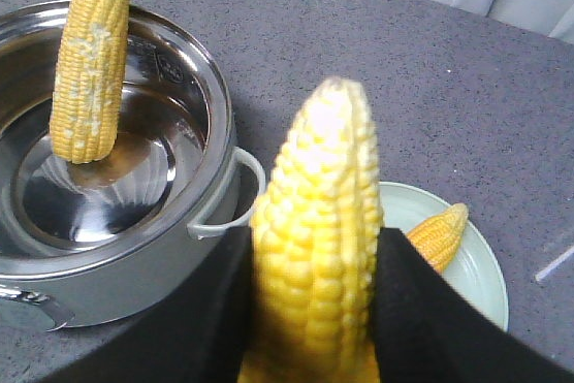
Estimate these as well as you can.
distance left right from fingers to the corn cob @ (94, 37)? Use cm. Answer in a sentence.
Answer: The arm's lateral step to align the jaws with the corn cob @ (94, 37) is 16.3 cm to the left.
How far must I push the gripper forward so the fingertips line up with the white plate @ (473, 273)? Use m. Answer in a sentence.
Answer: The forward distance from the fingertips along the gripper's axis to the white plate @ (473, 273) is 0.267 m.
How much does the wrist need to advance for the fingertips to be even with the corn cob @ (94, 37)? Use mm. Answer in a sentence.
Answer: Along the gripper's pointing direction, the corn cob @ (94, 37) lies ahead of the fingertips by 290 mm.
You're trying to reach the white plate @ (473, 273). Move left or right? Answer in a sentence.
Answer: With respect to the fingers, the white plate @ (473, 273) is located on the right.
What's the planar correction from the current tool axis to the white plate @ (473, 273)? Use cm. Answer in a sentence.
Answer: In the gripper's own frame, pointing the fingers straight at the white plate @ (473, 273) calls for a shift of 14.0 cm to the right and 19.6 cm down.
